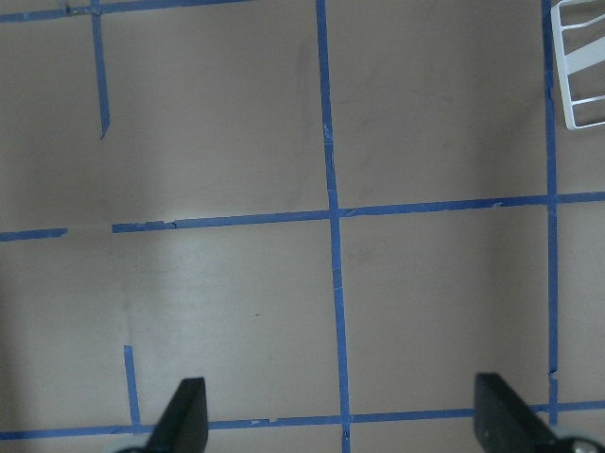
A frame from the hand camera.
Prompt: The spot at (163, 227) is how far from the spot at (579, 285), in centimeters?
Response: Around 47.0 centimeters.

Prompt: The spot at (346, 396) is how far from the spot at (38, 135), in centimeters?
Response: Around 45.8 centimeters.

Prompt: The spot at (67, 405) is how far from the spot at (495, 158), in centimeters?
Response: Around 56.9 centimeters.

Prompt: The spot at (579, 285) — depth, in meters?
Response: Around 0.489 meters.

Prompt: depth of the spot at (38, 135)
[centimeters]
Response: Around 49.0 centimeters.

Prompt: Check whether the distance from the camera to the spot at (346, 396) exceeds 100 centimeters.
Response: No.

